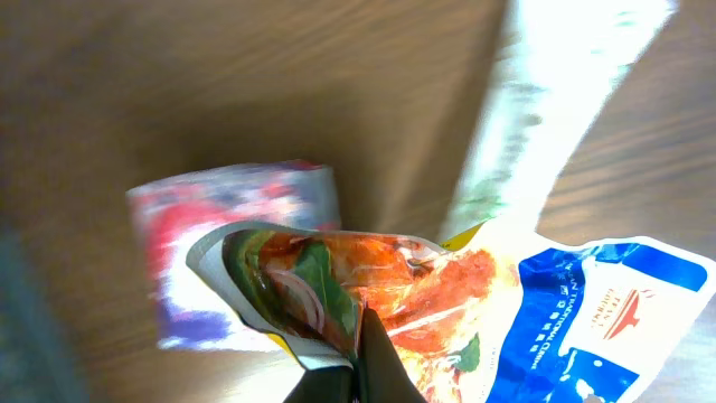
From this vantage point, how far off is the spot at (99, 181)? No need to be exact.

32 cm

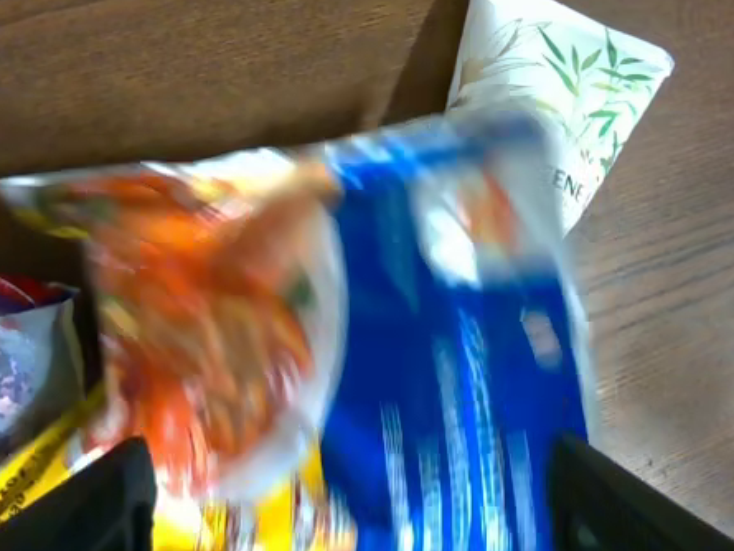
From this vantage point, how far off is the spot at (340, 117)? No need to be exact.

19 cm

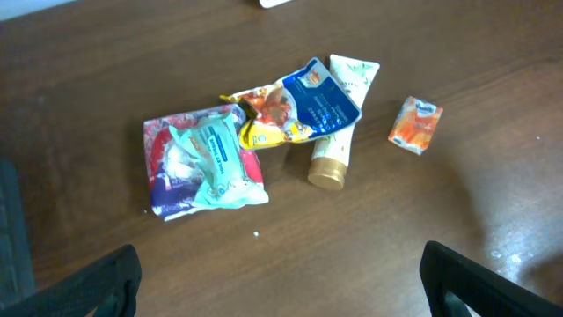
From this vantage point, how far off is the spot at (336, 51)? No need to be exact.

47 cm

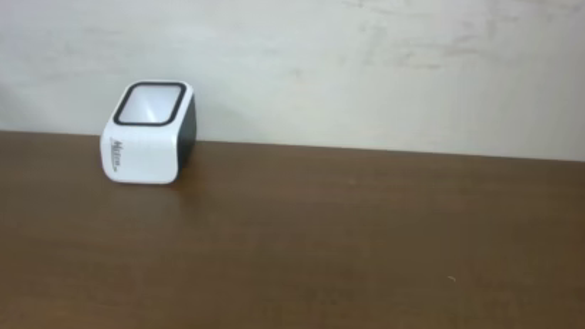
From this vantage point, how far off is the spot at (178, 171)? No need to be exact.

53 cm

